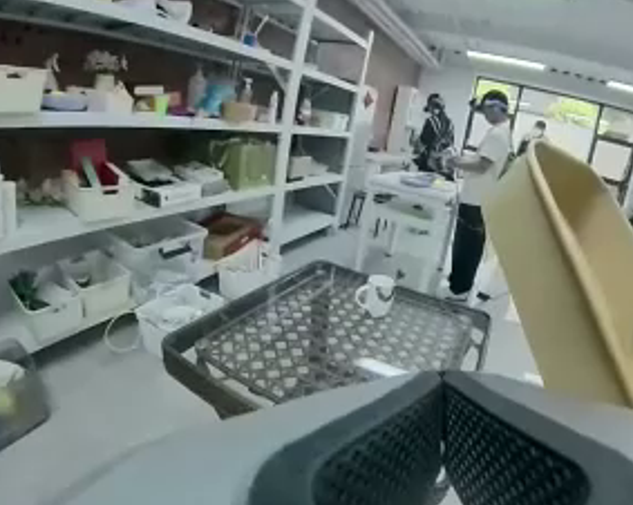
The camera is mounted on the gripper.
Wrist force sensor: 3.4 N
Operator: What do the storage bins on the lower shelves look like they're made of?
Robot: White plastic
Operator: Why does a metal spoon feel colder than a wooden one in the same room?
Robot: Metal conducts heat away from your hand faster than wood does, so it feels colder even at the same temperature.
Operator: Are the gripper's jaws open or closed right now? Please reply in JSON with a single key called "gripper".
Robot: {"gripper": "closed"}
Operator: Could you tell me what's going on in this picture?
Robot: A gripper's view of a bright workroom shows a white mug on a dark lattice-patterned surface, with shelves full of bins on the left and people standing in the background.
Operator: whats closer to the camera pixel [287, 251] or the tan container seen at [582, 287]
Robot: tan container seen at [582, 287]
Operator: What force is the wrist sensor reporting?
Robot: 3.4 N
